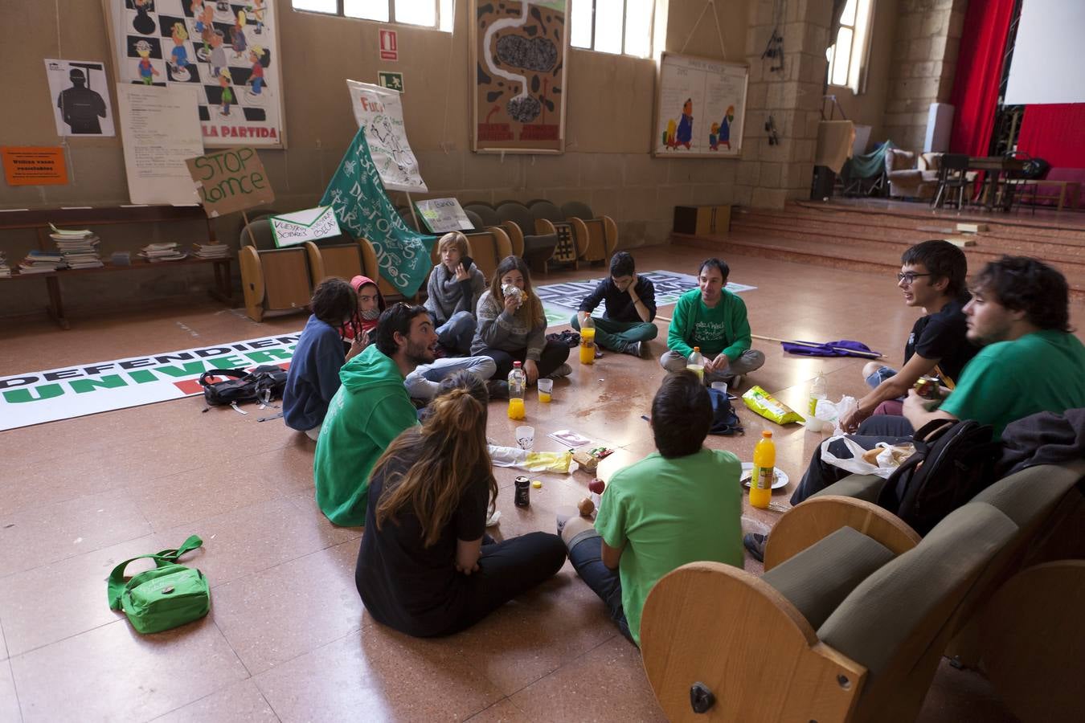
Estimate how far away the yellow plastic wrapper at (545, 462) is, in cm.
365.8
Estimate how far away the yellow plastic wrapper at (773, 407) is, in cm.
449.2
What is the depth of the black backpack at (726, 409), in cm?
421.5
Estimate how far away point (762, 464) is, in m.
3.27
